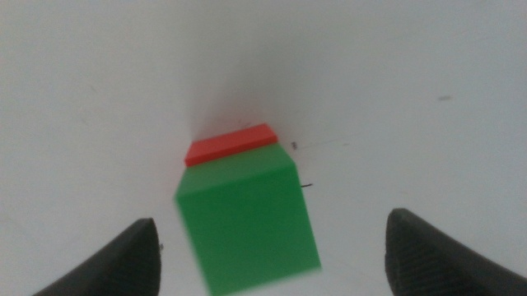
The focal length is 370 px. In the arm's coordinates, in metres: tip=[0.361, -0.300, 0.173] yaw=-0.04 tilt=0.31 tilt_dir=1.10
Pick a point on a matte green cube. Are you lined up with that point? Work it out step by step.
Matte green cube: at (240, 198)
Going straight down, the gripper lands at: (266, 214)
Error right in the picture: about -0.010 m
Error up in the picture: about 0.008 m
Picture right, in the arm's axes = (cos(yaw), sin(yaw)) = (cos(-0.04), sin(-0.04)) = (0.999, -0.040)
Picture up, in the arm's axes = (-sin(yaw), cos(yaw)) = (0.040, 0.999)
Move = error right * picture right + error up * picture up = -0.010 * (0.999, -0.040) + 0.008 * (0.040, 0.999) = (-0.010, 0.008) m
New position = tip + move = (0.361, -0.300) + (-0.010, 0.008) = (0.351, -0.292) m
Length of the move = sqrt((-0.010)^2 + 0.008^2) = 0.013 m
Lined up (within 0.02 m)? 0.013 < 0.02, so yes
